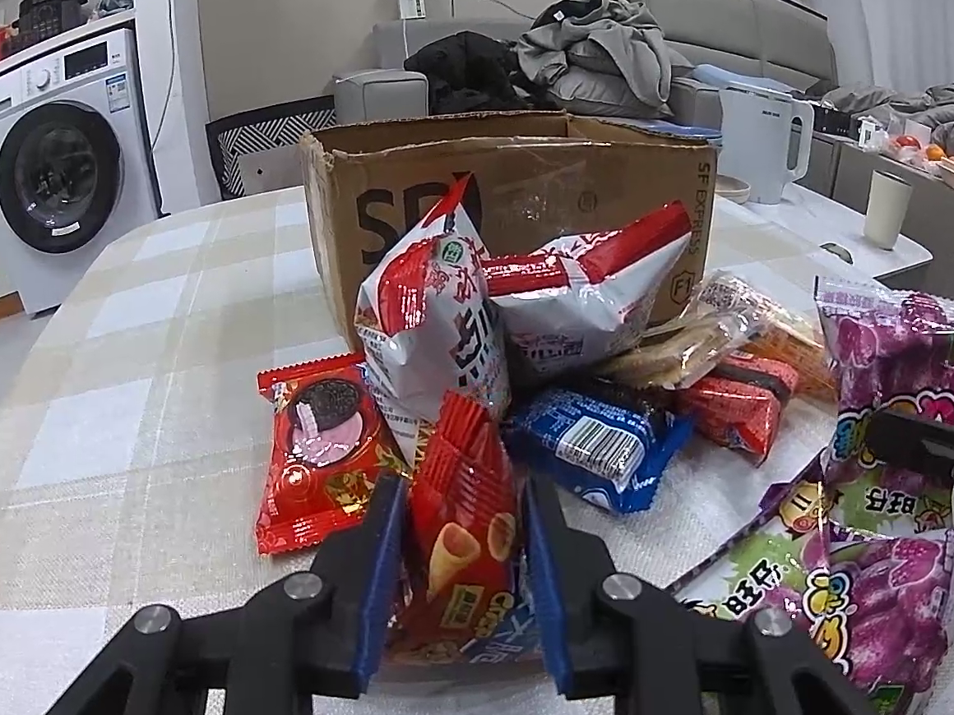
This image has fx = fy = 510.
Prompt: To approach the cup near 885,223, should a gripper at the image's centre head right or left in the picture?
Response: right

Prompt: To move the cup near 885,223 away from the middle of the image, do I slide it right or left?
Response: right

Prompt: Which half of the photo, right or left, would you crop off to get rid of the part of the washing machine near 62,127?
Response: left

